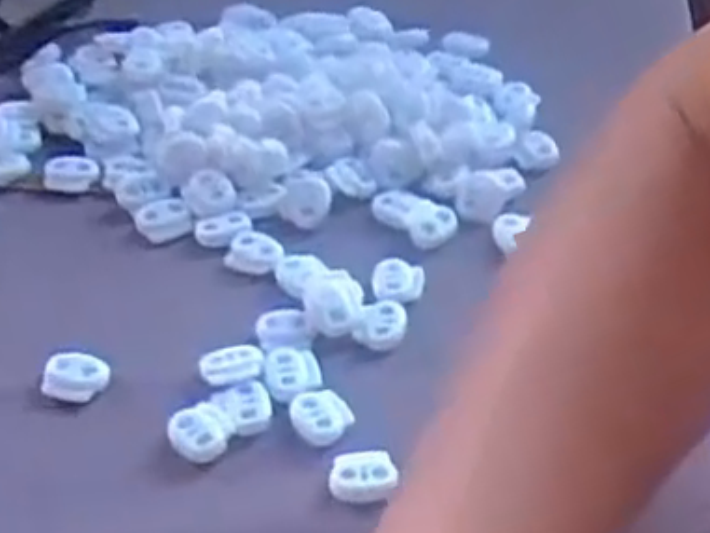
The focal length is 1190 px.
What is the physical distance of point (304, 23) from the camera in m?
0.576

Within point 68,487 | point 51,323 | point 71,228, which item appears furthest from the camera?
point 71,228

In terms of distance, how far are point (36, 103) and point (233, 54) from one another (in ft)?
0.296

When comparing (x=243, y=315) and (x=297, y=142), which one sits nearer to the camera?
(x=243, y=315)

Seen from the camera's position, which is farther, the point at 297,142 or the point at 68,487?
the point at 297,142

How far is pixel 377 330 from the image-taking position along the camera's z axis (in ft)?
1.431

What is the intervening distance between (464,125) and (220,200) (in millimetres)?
111

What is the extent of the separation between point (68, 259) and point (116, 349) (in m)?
0.056

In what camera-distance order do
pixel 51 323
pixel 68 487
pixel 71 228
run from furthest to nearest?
pixel 71 228
pixel 51 323
pixel 68 487

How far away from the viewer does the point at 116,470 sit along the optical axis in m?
0.398

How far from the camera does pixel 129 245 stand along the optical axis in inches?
18.85

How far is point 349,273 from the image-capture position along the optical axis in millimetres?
459

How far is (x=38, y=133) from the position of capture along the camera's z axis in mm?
531

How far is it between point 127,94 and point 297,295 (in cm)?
14.9

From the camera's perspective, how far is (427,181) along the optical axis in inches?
19.77

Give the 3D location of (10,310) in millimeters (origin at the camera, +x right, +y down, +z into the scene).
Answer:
(-126, 16, 448)

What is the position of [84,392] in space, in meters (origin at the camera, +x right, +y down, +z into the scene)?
(-0.093, 0.044, 0.421)

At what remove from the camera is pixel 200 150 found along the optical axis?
19.57 inches

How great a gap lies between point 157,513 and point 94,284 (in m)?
0.111

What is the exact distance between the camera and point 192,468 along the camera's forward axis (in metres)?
0.395

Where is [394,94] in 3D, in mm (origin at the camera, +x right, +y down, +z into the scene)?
(17, -75, 523)

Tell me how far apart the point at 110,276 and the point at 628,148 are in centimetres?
22.1

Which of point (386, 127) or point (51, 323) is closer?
point (51, 323)
